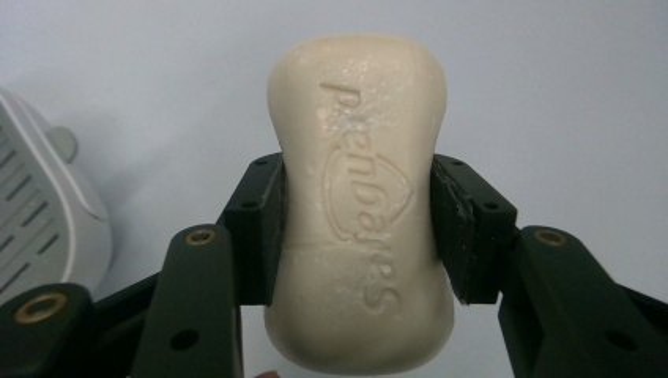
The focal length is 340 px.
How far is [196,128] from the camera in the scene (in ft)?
0.69

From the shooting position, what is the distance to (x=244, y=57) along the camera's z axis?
0.22 m

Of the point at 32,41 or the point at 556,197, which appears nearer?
the point at 556,197

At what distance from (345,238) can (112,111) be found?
0.20 metres

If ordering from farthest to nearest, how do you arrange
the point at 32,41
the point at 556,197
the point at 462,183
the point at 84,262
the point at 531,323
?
1. the point at 32,41
2. the point at 556,197
3. the point at 84,262
4. the point at 462,183
5. the point at 531,323

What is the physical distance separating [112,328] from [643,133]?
285 millimetres

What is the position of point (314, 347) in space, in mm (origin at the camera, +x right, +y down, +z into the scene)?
(-5, 42, 90)

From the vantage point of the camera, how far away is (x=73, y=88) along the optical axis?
215 mm

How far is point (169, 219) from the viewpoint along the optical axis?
19.4 cm

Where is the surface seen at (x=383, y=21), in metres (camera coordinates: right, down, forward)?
(0.033, -0.114, 0.230)

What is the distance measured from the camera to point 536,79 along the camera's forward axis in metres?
0.22

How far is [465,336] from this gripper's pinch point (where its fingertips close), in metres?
0.13

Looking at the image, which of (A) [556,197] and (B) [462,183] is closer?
(B) [462,183]

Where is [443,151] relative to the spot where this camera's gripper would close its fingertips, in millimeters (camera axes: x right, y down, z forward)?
(61, -18, 99)

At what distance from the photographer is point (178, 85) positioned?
0.711ft

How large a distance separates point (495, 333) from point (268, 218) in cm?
15.7

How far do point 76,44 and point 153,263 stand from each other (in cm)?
15.8

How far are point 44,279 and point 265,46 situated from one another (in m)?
0.17

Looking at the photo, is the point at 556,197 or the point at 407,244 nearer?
the point at 407,244

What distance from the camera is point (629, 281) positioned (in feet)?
0.62

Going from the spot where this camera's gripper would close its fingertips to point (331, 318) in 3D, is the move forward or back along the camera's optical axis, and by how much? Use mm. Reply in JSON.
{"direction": "back", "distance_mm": 18}

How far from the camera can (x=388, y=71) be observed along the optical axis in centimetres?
9.5

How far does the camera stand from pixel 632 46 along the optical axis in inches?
8.96

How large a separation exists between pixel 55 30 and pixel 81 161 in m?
0.10

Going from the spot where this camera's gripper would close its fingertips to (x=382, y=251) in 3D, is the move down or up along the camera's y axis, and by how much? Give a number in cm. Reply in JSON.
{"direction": "down", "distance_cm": 2.1}

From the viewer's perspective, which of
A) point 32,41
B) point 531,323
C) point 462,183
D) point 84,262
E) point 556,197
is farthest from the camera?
point 32,41

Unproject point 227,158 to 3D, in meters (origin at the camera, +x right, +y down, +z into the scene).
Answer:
(-0.064, -0.019, 0.204)
